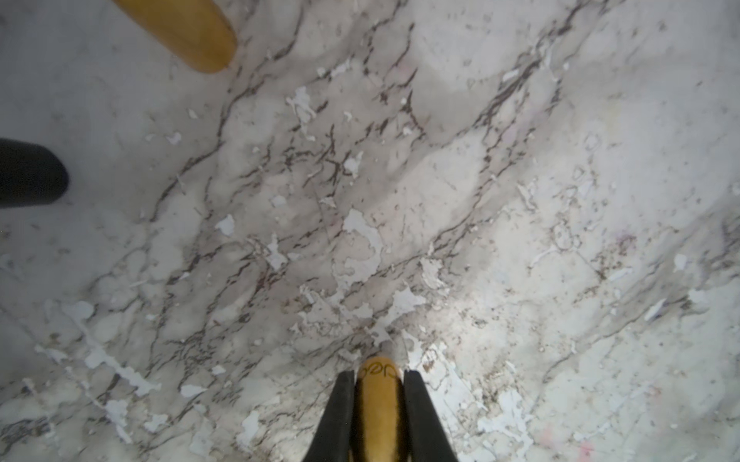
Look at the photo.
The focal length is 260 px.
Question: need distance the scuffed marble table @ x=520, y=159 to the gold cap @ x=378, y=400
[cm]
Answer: About 9.3 centimetres.

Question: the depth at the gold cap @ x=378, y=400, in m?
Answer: Close to 0.078 metres.

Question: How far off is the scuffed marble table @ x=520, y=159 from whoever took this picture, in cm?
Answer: Its depth is about 9.8 centimetres.

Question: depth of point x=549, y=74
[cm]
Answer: Estimated at 9.4 centimetres.

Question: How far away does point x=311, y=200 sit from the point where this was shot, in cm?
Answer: Close to 9.4 centimetres.

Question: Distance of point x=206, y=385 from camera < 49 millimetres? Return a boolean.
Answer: false

